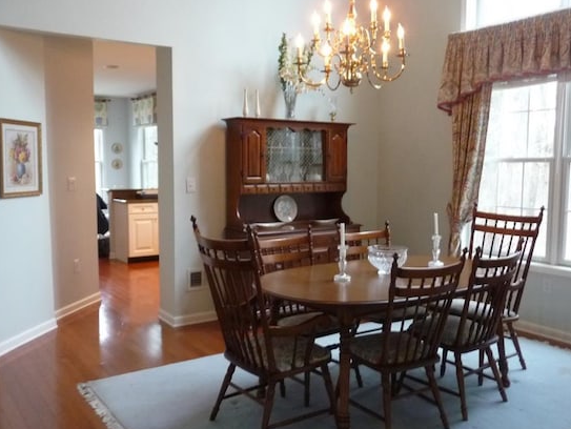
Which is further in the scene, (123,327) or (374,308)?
(123,327)

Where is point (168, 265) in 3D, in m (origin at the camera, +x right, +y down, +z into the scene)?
(-0.97, 0.43, 4.68)

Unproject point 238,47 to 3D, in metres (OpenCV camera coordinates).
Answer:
(-0.40, -1.42, 4.76)

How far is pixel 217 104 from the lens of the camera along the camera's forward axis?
4685 millimetres

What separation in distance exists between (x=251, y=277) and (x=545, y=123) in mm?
2813

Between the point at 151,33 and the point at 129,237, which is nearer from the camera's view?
the point at 151,33

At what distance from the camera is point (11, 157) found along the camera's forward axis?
13.1 ft

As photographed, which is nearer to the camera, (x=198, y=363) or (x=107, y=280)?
(x=198, y=363)

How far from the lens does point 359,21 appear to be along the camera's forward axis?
18.0 ft

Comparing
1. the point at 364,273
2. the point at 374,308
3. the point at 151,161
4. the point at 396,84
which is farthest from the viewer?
the point at 151,161

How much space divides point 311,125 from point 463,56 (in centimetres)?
140

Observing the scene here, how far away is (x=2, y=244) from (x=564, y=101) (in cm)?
420

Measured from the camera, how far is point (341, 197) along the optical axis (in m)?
5.33

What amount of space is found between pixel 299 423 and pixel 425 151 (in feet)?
10.3

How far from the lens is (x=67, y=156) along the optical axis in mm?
4966

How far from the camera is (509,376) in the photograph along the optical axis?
3516 millimetres

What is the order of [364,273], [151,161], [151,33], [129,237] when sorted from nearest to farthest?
[364,273] < [151,33] < [129,237] < [151,161]

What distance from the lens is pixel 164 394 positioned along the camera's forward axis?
326 centimetres

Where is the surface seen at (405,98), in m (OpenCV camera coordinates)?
(1.17, -1.13, 5.45)

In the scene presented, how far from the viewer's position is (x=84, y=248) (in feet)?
17.1

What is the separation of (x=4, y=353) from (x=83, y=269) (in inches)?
55.1

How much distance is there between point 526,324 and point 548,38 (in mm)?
2227

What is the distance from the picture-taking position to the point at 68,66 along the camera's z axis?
194 inches
